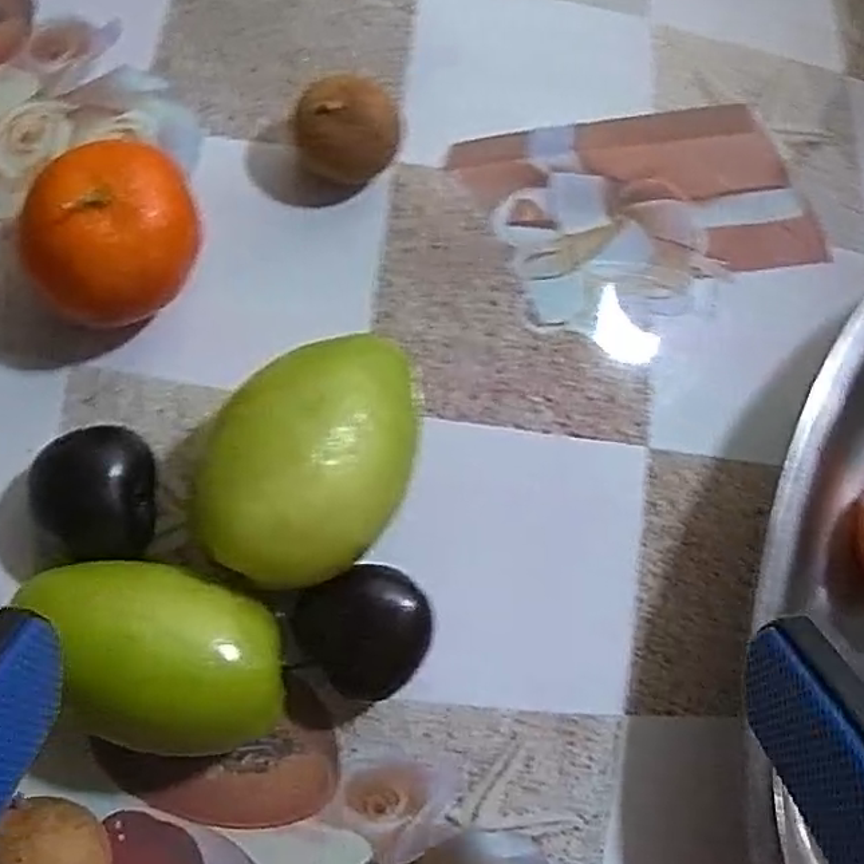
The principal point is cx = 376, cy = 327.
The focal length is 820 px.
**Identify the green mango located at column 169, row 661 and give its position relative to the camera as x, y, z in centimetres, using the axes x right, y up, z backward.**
(-3.9, -4.9, -13.3)

